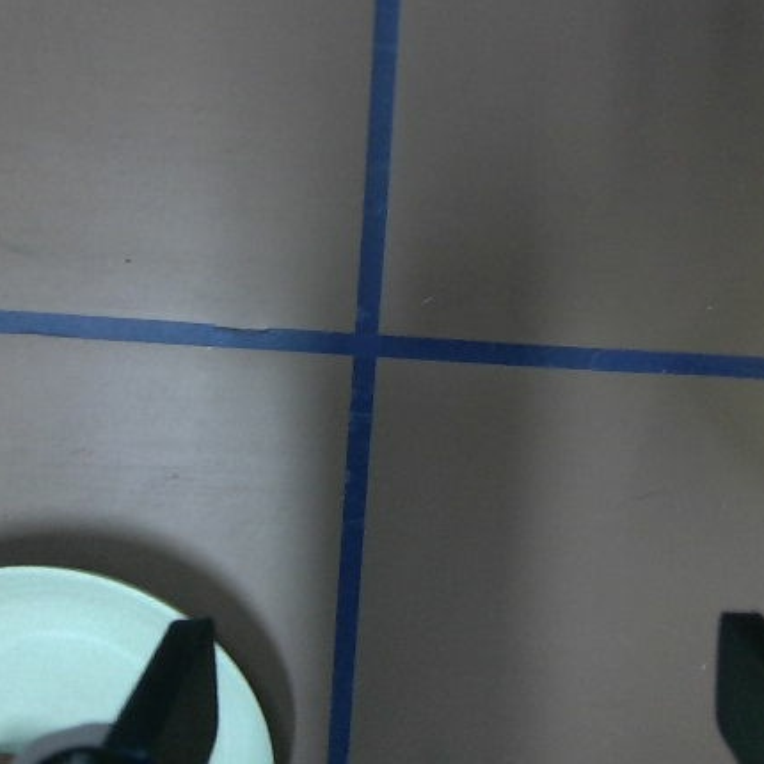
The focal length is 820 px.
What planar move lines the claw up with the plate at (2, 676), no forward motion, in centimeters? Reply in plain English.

The gripper is lined up with the plate at (2, 676) once it moves 19.1 centimetres to the left and 11.6 centimetres down.

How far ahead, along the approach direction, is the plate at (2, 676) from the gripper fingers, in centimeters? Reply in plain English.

The along-axis distance from the fingertips to the plate at (2, 676) works out to 19.9 centimetres.

